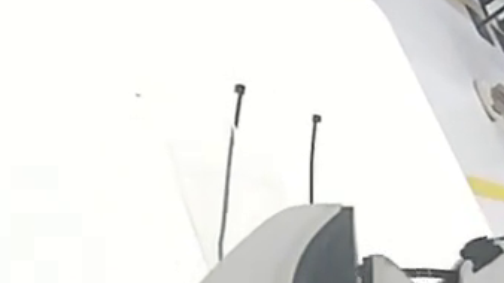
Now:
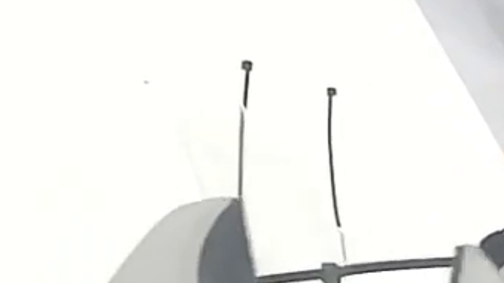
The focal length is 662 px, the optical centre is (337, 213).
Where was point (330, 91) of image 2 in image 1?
[315, 118]
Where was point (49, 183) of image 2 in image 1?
[40, 190]
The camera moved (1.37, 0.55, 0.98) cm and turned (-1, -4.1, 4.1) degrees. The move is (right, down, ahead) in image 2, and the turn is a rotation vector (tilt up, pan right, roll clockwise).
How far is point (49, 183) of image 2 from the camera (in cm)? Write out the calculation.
Match in image 1: (40, 190)
Lens distortion: small
With the camera's turn undone = (40, 190) rotated by (1, 4.1, -4.1) degrees = (94, 198)
Disparity in x = 94 - 49 = 45 px
Pixels from centre = 94 - 337 = -243 px
Depth = (focal length * move right - pixels from centre * move ahead) / disparity = (662 * 1.37 - (-243) * 0.98) / 45 = (906.94 - (-238.14)) / 45 = 1145.08 / 45 = 25.4 cm
